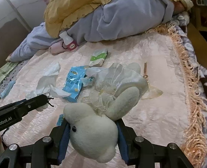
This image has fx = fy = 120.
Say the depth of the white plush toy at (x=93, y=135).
8 centimetres
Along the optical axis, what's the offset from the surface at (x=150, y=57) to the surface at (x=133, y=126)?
-9 centimetres
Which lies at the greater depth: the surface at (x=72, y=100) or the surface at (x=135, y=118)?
the surface at (x=72, y=100)
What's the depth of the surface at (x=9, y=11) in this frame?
128 centimetres
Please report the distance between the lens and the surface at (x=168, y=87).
19 centimetres
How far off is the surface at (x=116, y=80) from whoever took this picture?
11 centimetres
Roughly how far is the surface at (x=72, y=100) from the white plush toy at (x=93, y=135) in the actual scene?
23 centimetres
